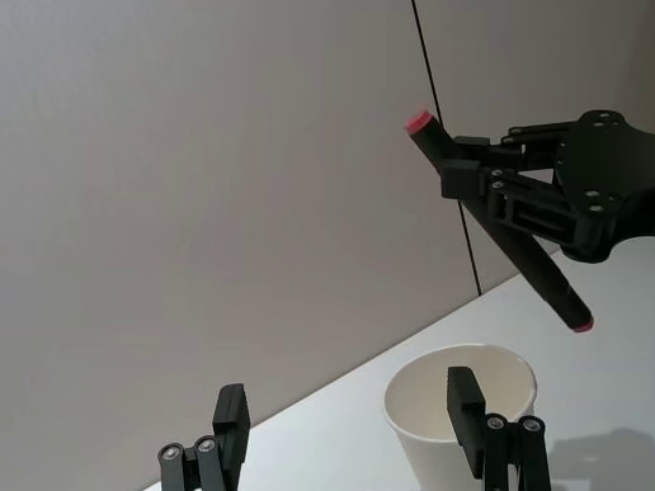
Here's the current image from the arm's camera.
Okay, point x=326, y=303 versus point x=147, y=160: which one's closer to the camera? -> Point x=147, y=160.
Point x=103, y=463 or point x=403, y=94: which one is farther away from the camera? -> Point x=403, y=94.
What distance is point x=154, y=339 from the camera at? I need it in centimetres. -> Around 44.2 centimetres.
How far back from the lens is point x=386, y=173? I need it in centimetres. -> Around 52.0 centimetres.
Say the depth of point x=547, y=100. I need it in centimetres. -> Around 60.1 centimetres.
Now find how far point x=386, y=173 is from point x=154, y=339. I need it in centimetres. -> Around 27.7 centimetres.
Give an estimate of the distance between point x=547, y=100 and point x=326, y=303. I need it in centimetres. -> Around 36.8 centimetres.
